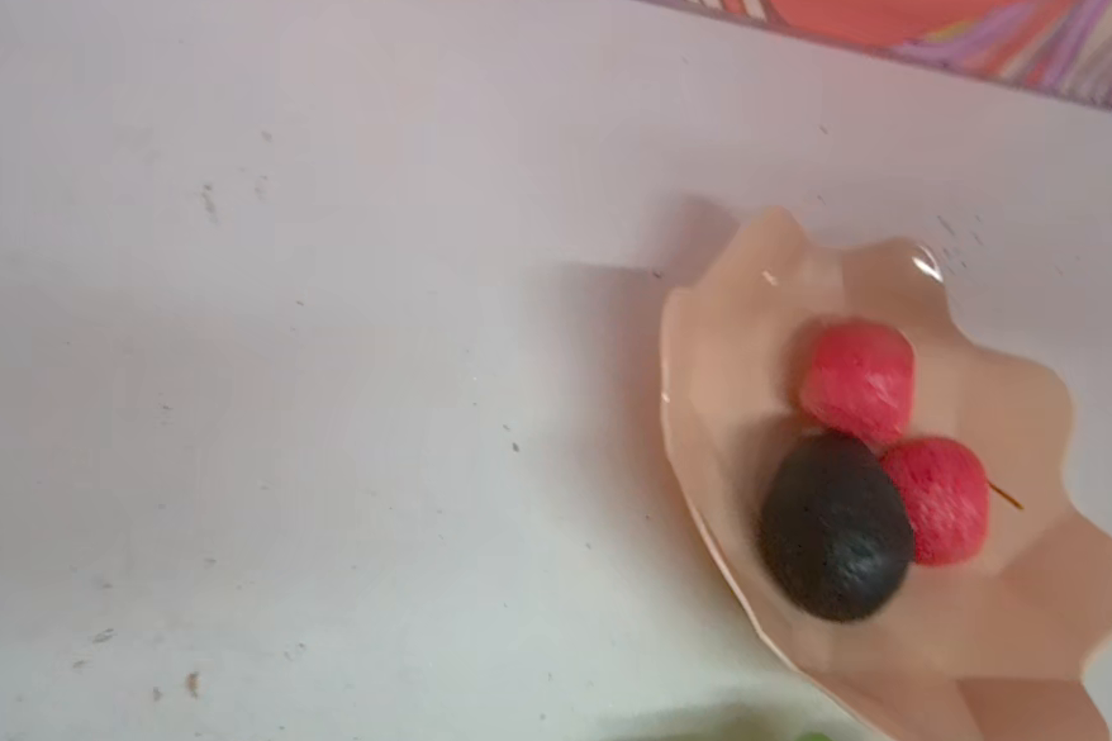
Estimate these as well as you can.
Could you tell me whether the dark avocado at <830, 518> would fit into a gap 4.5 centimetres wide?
No
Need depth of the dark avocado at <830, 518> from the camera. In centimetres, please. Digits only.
36.3
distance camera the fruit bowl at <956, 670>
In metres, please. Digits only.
0.386
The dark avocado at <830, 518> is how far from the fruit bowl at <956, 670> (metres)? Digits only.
0.100
